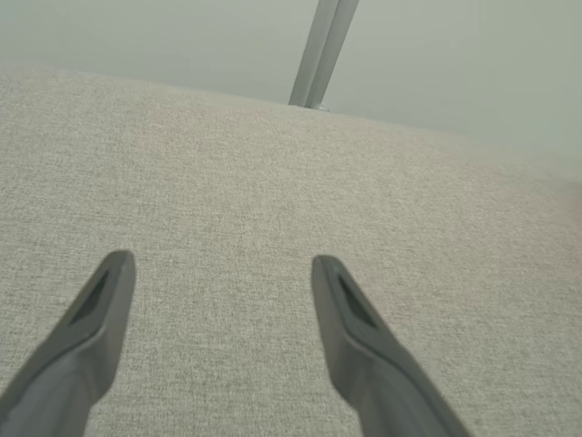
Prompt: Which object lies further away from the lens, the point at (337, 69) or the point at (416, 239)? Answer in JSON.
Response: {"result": "point at (337, 69)"}

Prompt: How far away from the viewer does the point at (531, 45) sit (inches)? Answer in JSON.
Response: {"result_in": 32.8}

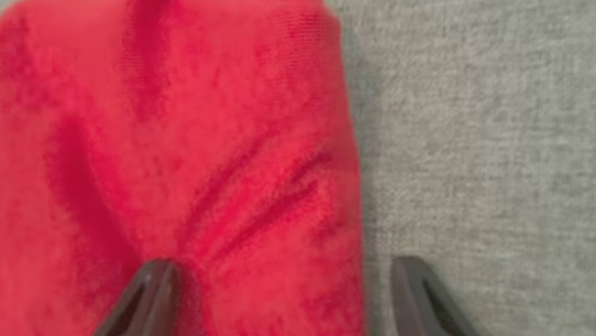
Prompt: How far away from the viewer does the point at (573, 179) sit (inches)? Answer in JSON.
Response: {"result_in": 3.6}

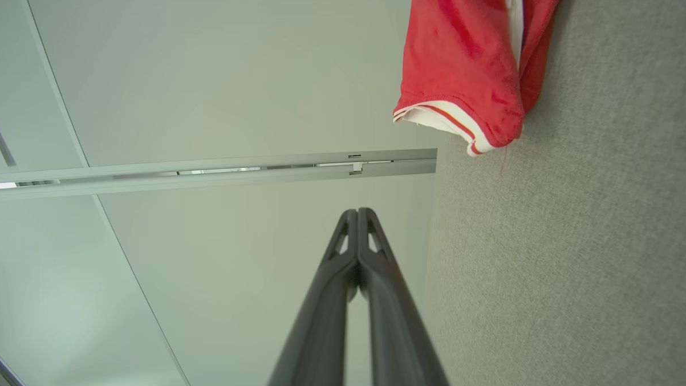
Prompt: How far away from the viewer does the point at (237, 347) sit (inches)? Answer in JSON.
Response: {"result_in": 30.4}

